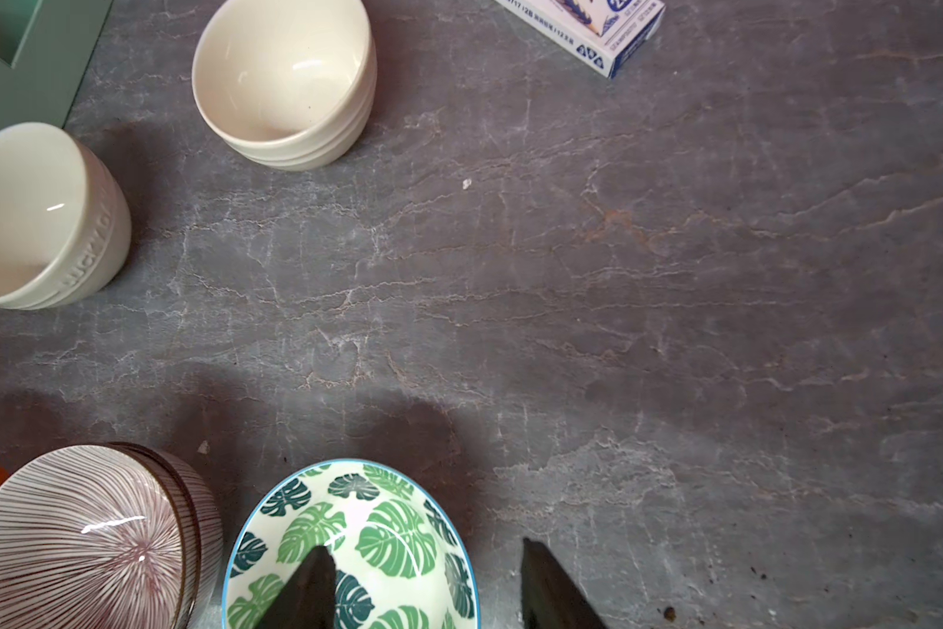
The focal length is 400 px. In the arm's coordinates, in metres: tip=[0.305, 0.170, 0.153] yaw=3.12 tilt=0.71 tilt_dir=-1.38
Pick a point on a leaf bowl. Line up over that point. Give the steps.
Leaf bowl: pixel (406, 618)
Where the gripper would land: (465, 494)
Offset right in the picture ≈ -0.032 m
Offset up in the picture ≈ -0.059 m
Picture right, in the arm's axes = (cos(yaw), sin(yaw)) = (cos(3.12), sin(3.12)) = (-1.000, 0.022)
Picture up, in the arm's axes = (-sin(yaw), cos(yaw)) = (-0.022, -1.000)
Move = offset right × picture right + offset up × picture up = -0.032 × (-1.000, 0.022) + (-0.059) × (-0.022, -1.000) = (0.033, 0.058) m
Target = tip + move = (0.305, 0.170) + (0.033, 0.058) = (0.338, 0.228) m
Distance to move = √(0.033² + 0.058²) = 0.067 m
Lined up to begin with (within 0.02 m)? 0.067 ≥ 0.02, so no
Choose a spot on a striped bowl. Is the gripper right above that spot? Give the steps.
Striped bowl: pixel (88, 564)
Where the gripper would land: (465, 494)
Offset right in the picture ≈ -0.209 m
Offset up in the picture ≈ -0.038 m
Picture right, in the arm's axes = (cos(yaw), sin(yaw)) = (cos(3.12), sin(3.12)) = (-1.000, 0.022)
Picture up, in the arm's axes = (-sin(yaw), cos(yaw)) = (-0.022, -1.000)
Move = offset right × picture right + offset up × picture up = -0.209 × (-1.000, 0.022) + (-0.038) × (-0.022, -1.000) = (0.210, 0.033) m
Target = tip + move = (0.305, 0.170) + (0.210, 0.033) = (0.515, 0.203) m
Distance to move = √(0.210² + 0.033²) = 0.213 m
Lined up (within 0.02 m)? 0.213 ≥ 0.02, so no
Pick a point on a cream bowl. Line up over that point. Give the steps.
Cream bowl: pixel (29, 240)
Where the gripper would land: (465, 494)
Offset right in the picture ≈ -0.318 m
Offset up in the picture ≈ 0.160 m
Picture right, in the arm's axes = (cos(yaw), sin(yaw)) = (cos(3.12), sin(3.12)) = (-1.000, 0.022)
Picture up, in the arm's axes = (-sin(yaw), cos(yaw)) = (-0.022, -1.000)
Move = offset right × picture right + offset up × picture up = -0.318 × (-1.000, 0.022) + 0.160 × (-0.022, -1.000) = (0.314, -0.167) m
Target = tip + move = (0.305, 0.170) + (0.314, -0.167) = (0.619, 0.003) m
Distance to move = √(0.314² + (-0.167)²) = 0.356 m
Lined up to begin with (within 0.02 m)? 0.356 ≥ 0.02, so no
